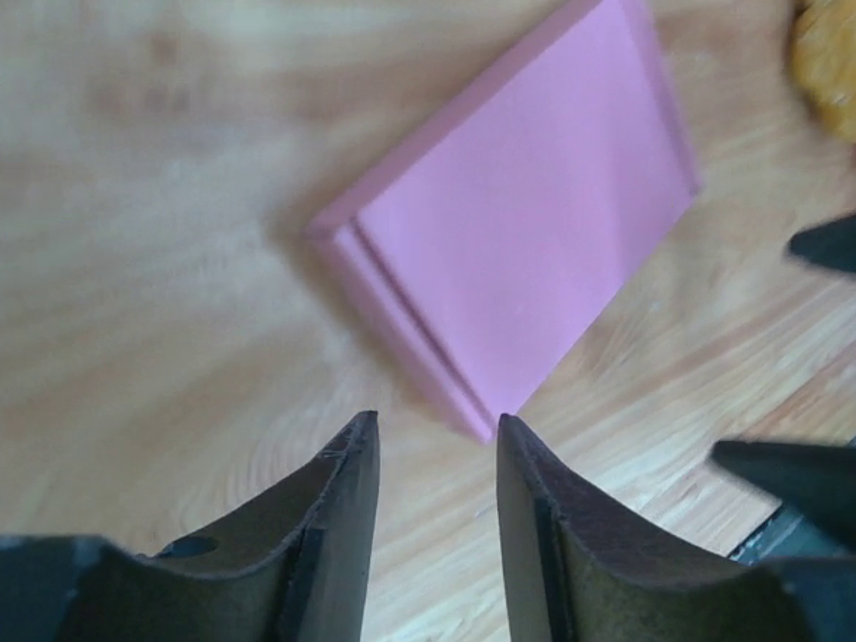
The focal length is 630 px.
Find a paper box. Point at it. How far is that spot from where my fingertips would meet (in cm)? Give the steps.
Where the fingertips would meet: at (436, 426), depth ~ 14.9 cm
Paper box: at (527, 217), depth ~ 18.2 cm
Forward = object depth - fingertip depth = 18.2 - 14.9 = 3.3 cm
Right of the fingertips ~ 2.6 cm
Down from the fingertips ~ -5.7 cm
Distance = sqrt(forward**2 + right**2 + down**2) = sqrt(3.3**2 + 2.6**2 + (-5.7)**2) = 7.1 cm
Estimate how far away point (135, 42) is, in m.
0.139
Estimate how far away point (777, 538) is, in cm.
37.5
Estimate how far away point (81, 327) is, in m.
0.142
